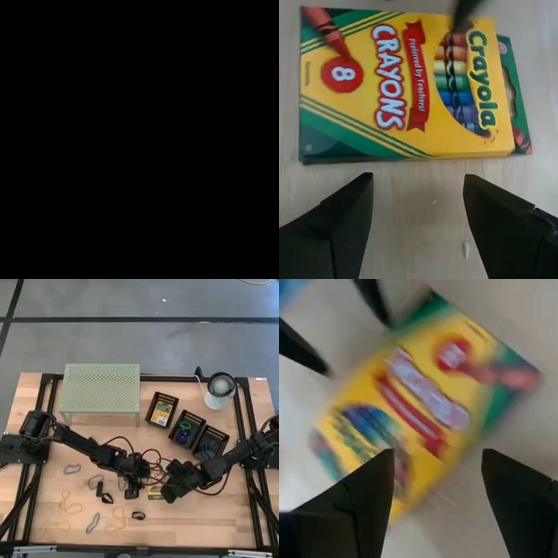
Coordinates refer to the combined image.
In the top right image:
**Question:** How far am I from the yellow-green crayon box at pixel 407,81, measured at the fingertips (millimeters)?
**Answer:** Estimated at 47 millimeters.

